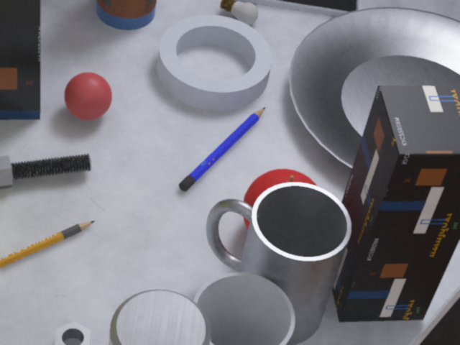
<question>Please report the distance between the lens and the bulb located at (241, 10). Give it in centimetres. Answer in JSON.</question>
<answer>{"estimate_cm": 110.5}</answer>
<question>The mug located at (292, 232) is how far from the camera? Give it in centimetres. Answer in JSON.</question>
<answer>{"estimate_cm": 87.5}</answer>
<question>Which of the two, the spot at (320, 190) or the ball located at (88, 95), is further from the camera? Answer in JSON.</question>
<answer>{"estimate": "ball located at (88, 95)"}</answer>
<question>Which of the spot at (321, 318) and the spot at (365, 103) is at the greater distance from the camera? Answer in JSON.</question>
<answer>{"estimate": "spot at (365, 103)"}</answer>
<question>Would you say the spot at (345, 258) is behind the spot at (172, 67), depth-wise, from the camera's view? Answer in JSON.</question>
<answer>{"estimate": false}</answer>
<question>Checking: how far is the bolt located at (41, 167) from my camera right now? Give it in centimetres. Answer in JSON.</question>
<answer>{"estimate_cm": 93.7}</answer>
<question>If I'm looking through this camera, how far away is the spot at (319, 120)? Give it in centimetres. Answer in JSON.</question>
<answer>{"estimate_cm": 102.0}</answer>
